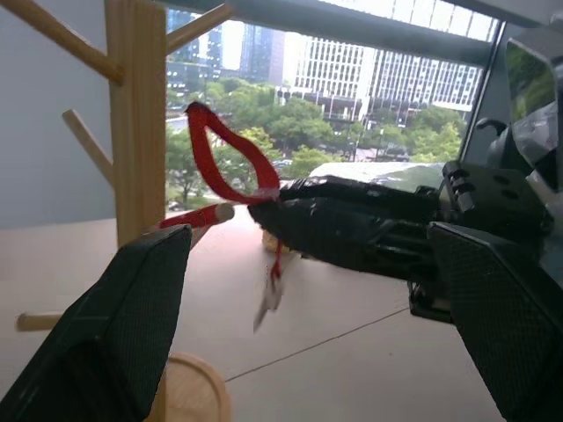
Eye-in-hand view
1. Checking: how far is the point at <414, 239> from my camera right now? I need it in metres.
0.124 m
2. How far off is the point at <214, 395> from the point at <490, 342>? I need it in metres.
0.260 m
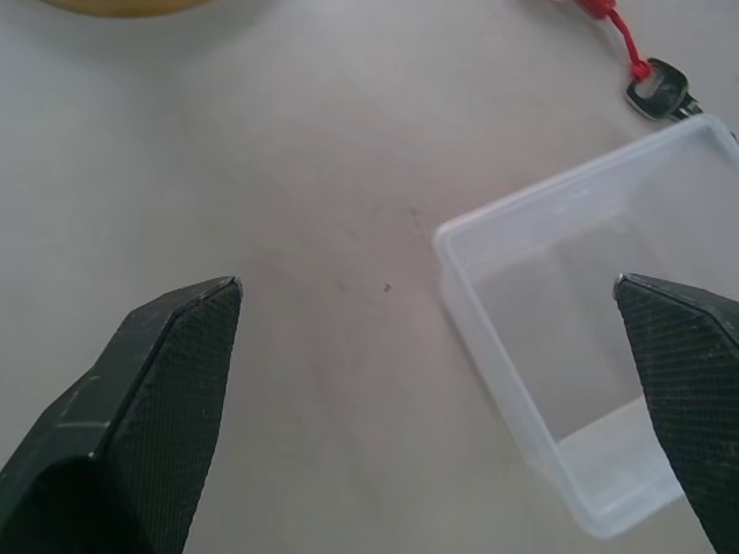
3. Checking: how far is the point at <630, 251> from my camera right now? I need it in metres.
0.184 m
4. How far off is the point at <630, 251> from the point at <497, 534>? I need it in metres.
0.104 m
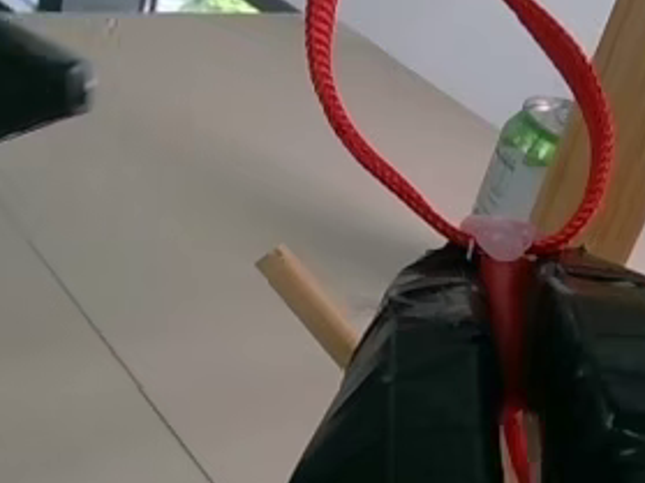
5. Checking: how far is the point at <625, 123> from my camera right now? I need it in metres.
0.150 m
6. How far off is the point at <146, 382> from the point at <352, 389>? I need it in metres.
0.322 m
